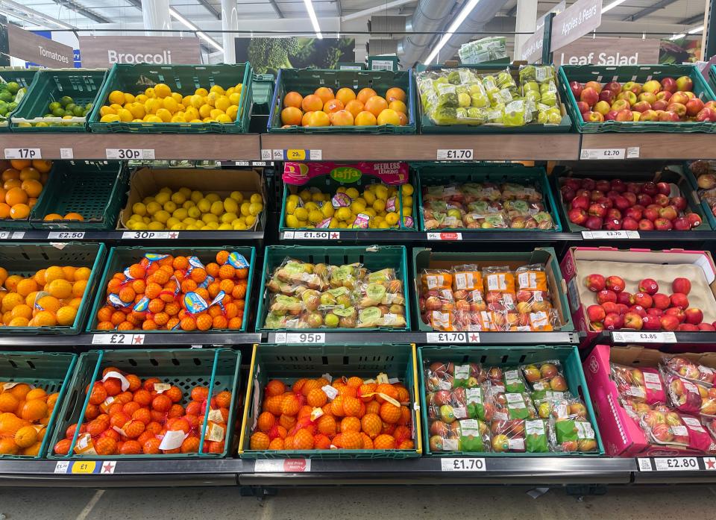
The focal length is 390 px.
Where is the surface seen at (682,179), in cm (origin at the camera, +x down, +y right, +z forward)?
(-50, 202, 245)

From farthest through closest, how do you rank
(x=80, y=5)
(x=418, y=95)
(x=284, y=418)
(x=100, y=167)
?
(x=80, y=5), (x=100, y=167), (x=418, y=95), (x=284, y=418)

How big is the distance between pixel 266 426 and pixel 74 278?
1.34m

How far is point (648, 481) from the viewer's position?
1.67 metres

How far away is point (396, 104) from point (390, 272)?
914 millimetres

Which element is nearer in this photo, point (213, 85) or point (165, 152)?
point (165, 152)

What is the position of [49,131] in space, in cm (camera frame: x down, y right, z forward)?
(-62, -149, 190)

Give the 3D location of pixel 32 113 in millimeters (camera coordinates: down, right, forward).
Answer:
(-843, -1868, 2264)

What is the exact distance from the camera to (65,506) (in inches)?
74.7

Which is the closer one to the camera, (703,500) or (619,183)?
(703,500)

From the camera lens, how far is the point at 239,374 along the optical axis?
1.87 meters

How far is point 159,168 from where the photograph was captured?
2562 millimetres

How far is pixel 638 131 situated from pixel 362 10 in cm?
1343

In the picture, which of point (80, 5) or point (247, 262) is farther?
point (80, 5)

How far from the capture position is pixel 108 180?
2.65 m

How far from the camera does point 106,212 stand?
223 centimetres

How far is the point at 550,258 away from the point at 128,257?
240cm

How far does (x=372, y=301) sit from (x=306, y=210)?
700mm

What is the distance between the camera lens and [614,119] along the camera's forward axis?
82.0 inches

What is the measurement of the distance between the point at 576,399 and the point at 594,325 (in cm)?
38

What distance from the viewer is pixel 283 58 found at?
18.7 ft

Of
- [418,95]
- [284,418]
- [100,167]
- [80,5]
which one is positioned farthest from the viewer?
[80,5]

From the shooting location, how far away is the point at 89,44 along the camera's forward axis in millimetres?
3078
